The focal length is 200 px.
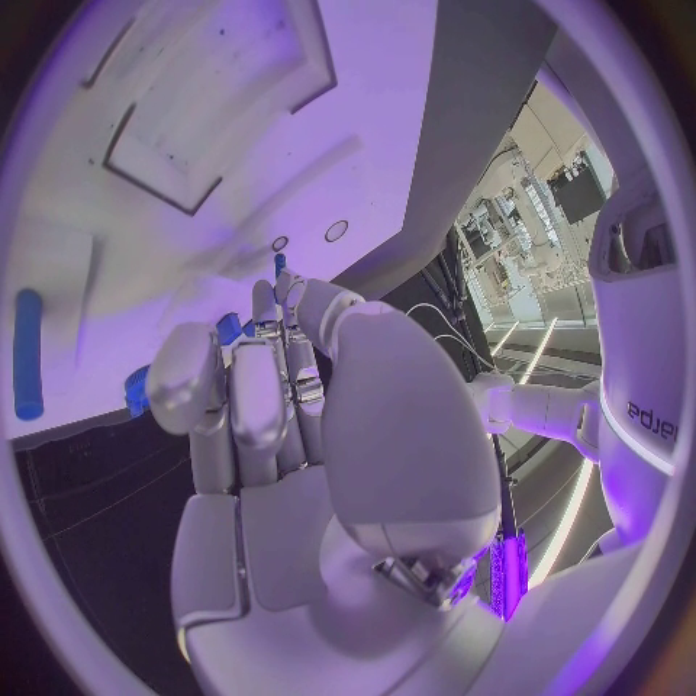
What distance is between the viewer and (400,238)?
0.270 m

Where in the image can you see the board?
(174, 174)

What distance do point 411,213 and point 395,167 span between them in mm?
101

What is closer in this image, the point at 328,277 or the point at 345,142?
the point at 345,142

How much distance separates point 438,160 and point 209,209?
0.625ft

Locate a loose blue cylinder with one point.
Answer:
[29, 353]

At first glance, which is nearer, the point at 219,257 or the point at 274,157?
the point at 274,157

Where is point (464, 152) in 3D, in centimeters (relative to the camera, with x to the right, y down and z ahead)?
(12.9, -16.2, 14.0)

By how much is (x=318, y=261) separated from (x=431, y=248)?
14.44 inches

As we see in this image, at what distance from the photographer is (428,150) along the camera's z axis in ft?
0.398

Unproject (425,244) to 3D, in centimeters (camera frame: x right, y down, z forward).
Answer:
(17.8, -17.3, 36.7)

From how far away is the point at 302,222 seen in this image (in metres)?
0.124

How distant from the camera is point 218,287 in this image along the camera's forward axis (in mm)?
128

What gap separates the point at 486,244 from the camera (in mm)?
2438

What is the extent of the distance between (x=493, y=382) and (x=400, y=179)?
0.415 meters

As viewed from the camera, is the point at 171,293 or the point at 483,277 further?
the point at 483,277

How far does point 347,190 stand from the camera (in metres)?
0.123

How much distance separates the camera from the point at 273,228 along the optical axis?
0.113 meters

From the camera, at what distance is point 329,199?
12.2 centimetres
